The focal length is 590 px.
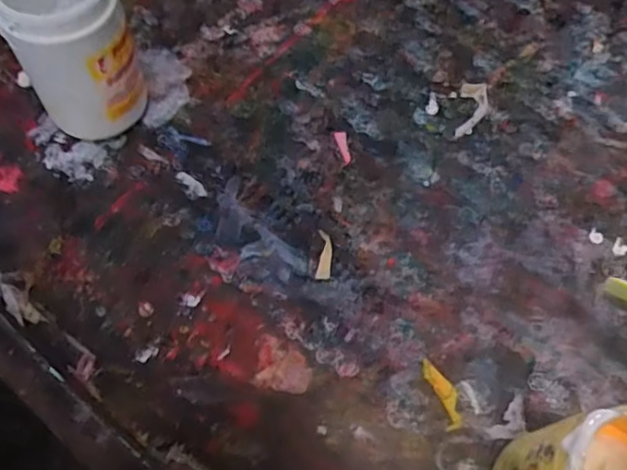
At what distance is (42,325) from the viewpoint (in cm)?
60.6

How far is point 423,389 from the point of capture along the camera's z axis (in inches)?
19.11

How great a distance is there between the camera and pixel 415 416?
47.6 cm

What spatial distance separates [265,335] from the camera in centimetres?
50.2

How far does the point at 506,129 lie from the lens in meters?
0.61

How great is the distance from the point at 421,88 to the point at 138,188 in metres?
0.31

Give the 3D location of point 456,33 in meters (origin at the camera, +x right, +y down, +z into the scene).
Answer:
(0.159, -0.222, 0.676)

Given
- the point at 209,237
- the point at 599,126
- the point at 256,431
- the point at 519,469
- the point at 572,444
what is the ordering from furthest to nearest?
the point at 599,126 → the point at 209,237 → the point at 256,431 → the point at 519,469 → the point at 572,444

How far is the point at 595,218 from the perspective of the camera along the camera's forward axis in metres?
0.57

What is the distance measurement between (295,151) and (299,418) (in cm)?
25.9

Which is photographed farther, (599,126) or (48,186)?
(599,126)

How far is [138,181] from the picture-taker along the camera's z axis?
1.869ft

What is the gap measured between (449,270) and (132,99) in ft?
1.11

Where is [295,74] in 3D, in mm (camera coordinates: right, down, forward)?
(-19, -168, 636)

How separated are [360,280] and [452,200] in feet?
0.41

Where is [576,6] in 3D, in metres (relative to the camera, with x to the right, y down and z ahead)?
(0.305, -0.263, 0.709)

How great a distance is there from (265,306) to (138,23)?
0.36 metres

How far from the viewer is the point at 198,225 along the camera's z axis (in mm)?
552

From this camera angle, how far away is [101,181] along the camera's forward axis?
56.9cm

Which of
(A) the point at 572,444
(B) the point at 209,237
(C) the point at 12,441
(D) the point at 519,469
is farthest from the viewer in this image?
(C) the point at 12,441

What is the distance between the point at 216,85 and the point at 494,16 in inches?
12.88

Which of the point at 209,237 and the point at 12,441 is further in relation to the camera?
the point at 12,441

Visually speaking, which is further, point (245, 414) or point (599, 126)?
point (599, 126)
